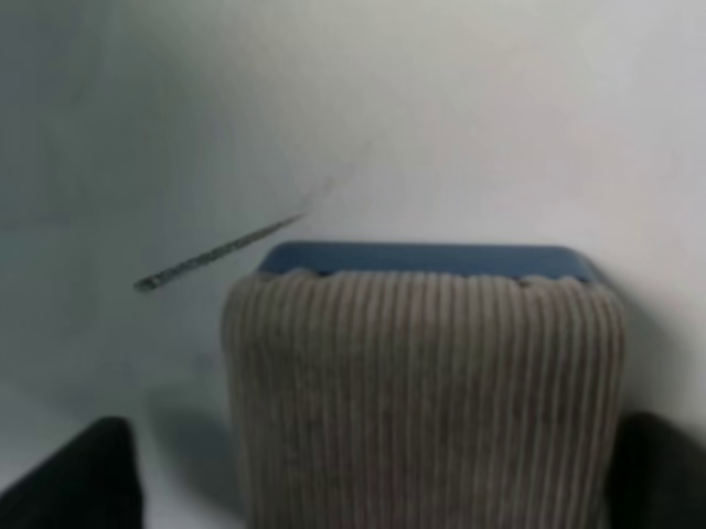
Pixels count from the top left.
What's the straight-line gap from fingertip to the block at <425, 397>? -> about 2.7 cm
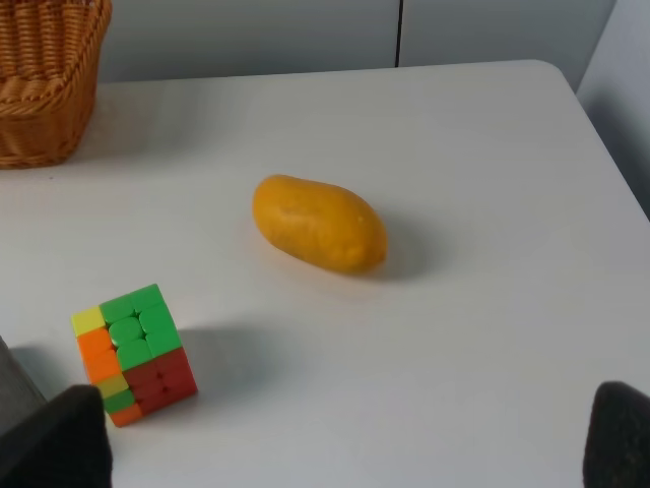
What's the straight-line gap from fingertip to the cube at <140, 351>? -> about 25.9 cm
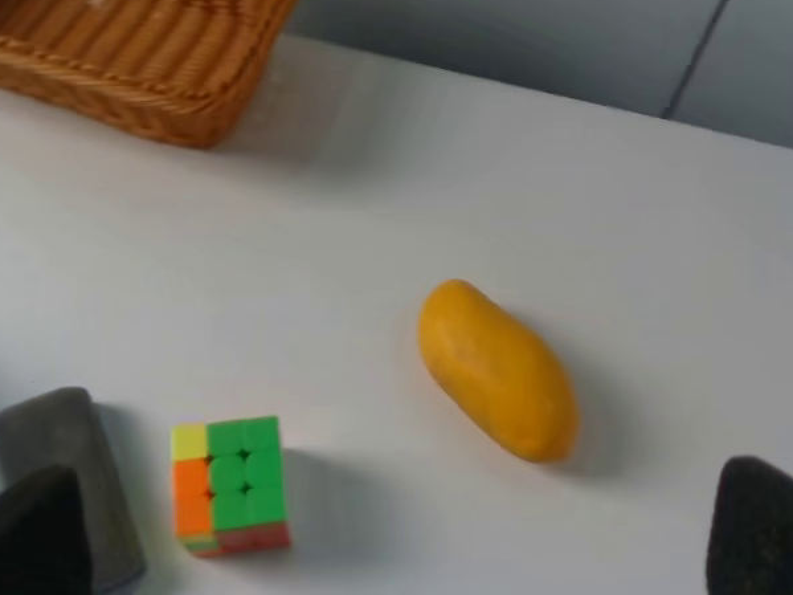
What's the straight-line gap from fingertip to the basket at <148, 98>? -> about 40.4 cm
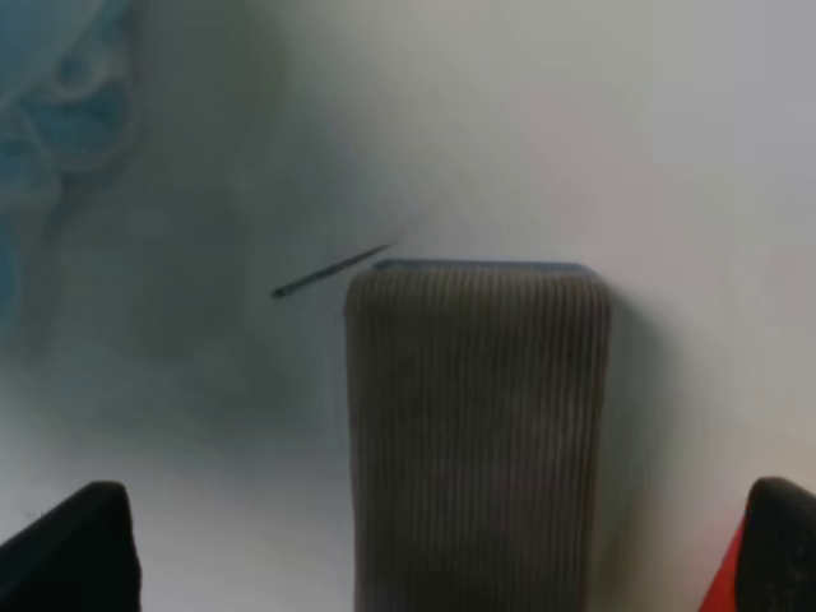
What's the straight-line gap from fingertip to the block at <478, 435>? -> about 5.2 cm
